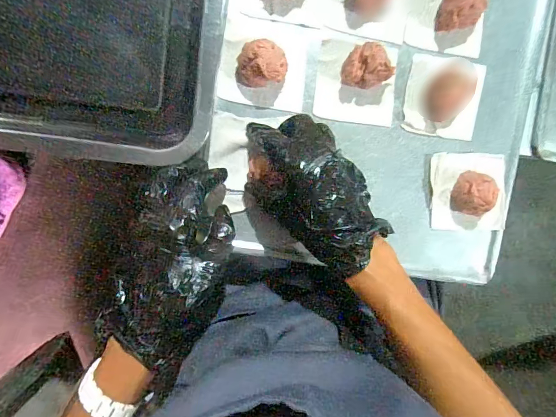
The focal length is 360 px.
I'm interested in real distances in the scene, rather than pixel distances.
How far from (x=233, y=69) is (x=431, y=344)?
296 millimetres

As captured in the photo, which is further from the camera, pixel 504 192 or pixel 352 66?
pixel 504 192

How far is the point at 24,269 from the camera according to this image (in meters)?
1.06

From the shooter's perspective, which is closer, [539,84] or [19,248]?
[539,84]

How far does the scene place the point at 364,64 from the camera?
1.072ft

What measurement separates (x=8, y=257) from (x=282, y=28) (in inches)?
40.71

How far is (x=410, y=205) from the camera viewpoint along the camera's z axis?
0.37 meters

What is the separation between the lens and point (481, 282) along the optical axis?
0.38 meters

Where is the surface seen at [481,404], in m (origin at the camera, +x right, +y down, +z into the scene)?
(0.149, 0.142, 0.254)

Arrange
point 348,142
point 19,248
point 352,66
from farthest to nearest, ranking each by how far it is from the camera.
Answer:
point 19,248 > point 348,142 > point 352,66

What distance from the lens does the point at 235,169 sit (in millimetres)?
354

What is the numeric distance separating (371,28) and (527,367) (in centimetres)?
109.1

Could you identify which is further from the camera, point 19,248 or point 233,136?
point 19,248

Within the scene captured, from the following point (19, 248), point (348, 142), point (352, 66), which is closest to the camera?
point (352, 66)

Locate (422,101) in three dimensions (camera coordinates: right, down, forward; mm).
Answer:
(148, -109, 359)

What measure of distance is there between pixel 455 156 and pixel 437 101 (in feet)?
0.20

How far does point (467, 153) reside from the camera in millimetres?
365

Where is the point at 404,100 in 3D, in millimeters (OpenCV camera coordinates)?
(130, -110, 361)

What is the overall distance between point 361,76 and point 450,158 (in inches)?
5.09

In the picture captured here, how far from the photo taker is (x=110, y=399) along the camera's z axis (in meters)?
0.26

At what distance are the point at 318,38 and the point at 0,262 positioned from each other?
1.06 m

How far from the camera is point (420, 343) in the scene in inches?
10.74

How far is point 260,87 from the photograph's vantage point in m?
0.35
